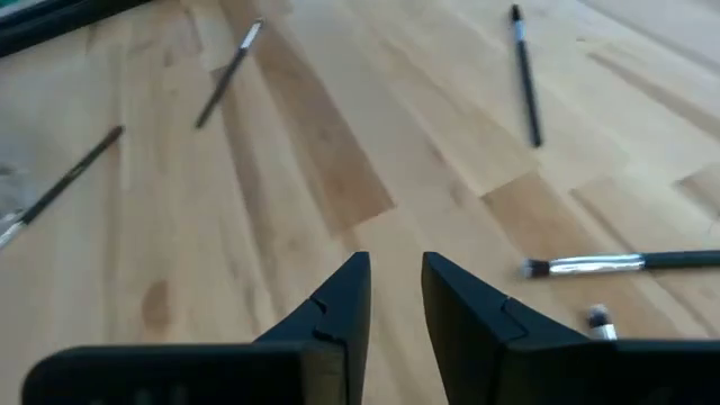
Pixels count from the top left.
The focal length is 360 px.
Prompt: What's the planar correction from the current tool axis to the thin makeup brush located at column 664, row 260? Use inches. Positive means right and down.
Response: [+5.1, +1.2]

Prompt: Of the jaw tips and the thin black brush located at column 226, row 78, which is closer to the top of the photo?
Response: the thin black brush located at column 226, row 78

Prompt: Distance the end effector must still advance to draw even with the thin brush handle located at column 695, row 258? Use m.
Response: 0.052

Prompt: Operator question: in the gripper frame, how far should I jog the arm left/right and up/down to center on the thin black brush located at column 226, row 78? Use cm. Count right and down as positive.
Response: [-14.0, -4.6]

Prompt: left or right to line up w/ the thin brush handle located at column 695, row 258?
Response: right

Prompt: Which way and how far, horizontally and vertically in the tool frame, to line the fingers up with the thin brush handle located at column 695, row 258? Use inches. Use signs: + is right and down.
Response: [+5.6, +1.1]

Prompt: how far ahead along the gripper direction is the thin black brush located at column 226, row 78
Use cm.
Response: 25.4

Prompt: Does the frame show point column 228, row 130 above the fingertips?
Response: yes

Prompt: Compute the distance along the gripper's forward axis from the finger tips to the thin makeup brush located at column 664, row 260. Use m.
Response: 0.053

